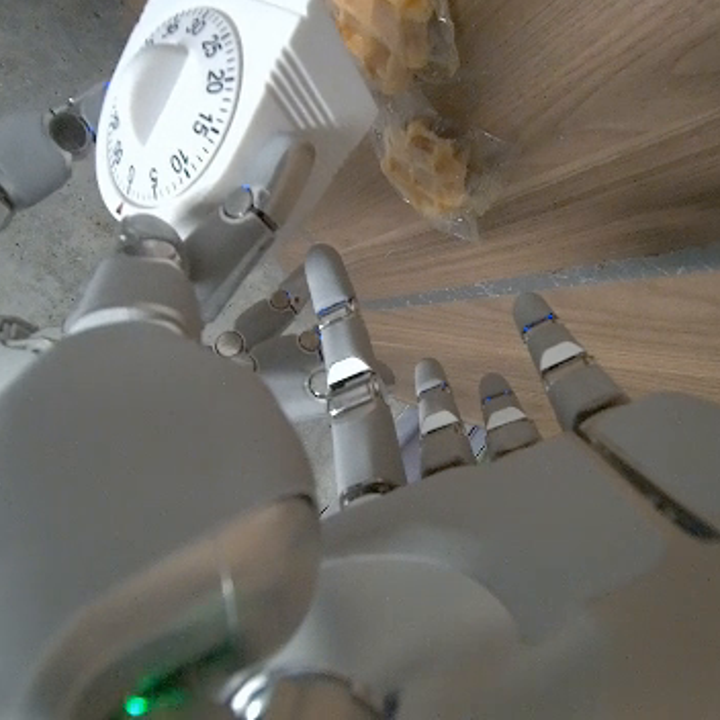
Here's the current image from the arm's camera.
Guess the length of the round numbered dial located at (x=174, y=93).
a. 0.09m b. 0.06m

b.

